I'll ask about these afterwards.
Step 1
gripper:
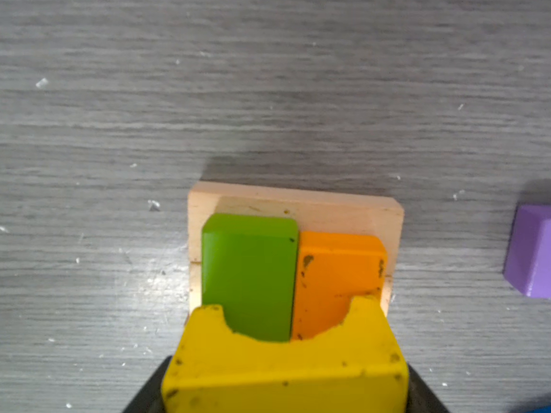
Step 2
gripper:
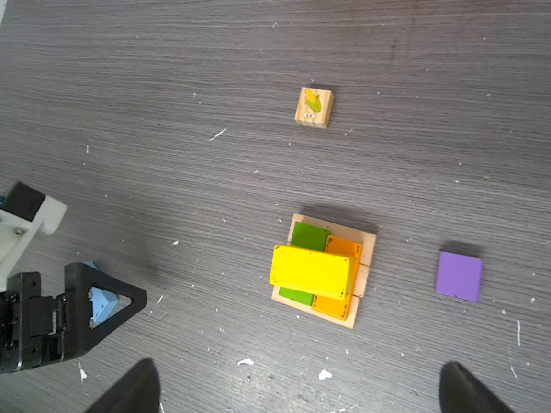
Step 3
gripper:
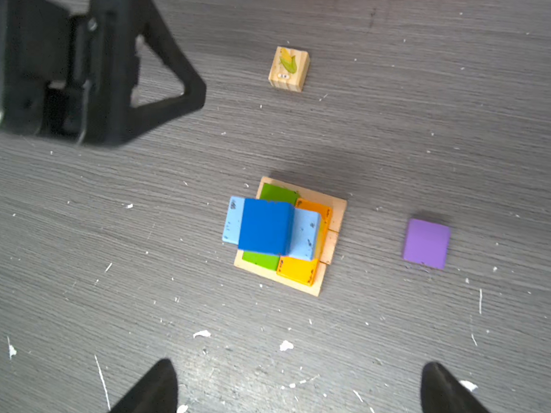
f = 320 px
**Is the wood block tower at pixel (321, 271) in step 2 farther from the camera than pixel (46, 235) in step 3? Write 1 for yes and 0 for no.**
0

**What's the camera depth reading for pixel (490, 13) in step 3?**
25.3 cm

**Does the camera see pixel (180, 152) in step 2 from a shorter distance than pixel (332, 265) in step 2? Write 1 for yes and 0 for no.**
0

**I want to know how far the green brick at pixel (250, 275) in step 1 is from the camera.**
10.2 cm

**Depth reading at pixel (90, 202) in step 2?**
40.8 cm

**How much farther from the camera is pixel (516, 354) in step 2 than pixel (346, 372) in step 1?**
15.3 cm

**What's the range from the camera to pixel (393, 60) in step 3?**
27.1 cm

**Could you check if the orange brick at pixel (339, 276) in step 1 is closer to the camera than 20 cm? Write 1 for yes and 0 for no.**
1

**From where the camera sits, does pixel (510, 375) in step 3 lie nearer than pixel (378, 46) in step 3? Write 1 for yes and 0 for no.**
1

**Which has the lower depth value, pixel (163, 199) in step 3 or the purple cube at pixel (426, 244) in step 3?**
the purple cube at pixel (426, 244) in step 3

